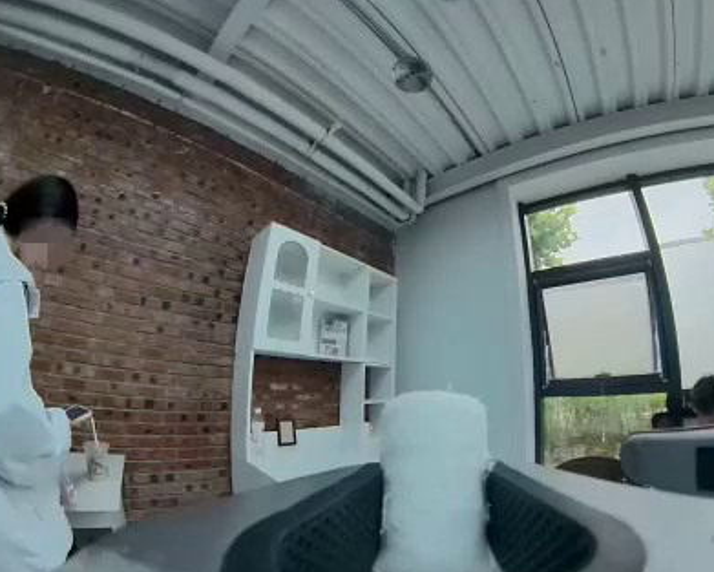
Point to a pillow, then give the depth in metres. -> can't see any pillow
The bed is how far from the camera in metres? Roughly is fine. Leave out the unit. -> bed not found
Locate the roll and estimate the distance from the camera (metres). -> (433, 477), 0.1 metres
